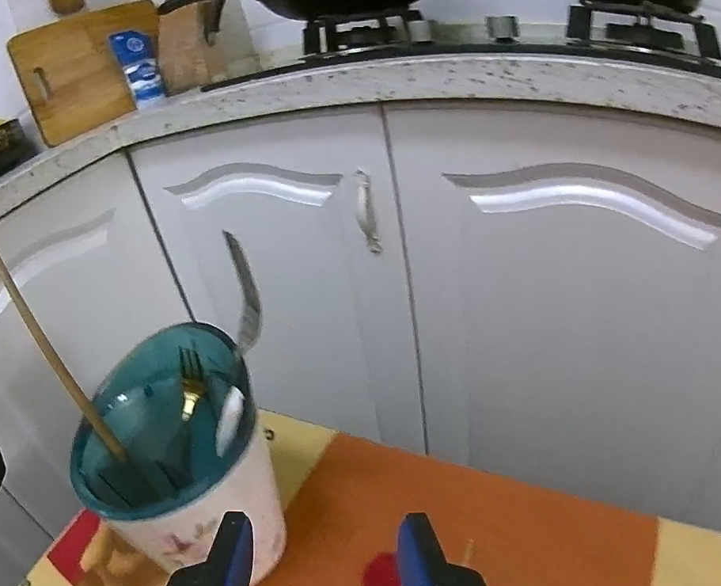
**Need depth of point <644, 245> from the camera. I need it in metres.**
0.448 m

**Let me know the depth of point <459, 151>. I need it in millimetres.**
503 mm

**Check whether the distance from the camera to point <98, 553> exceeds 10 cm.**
yes

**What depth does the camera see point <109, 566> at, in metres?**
0.297 m

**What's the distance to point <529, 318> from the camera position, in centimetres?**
56.4 cm

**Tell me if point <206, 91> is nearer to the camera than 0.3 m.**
no

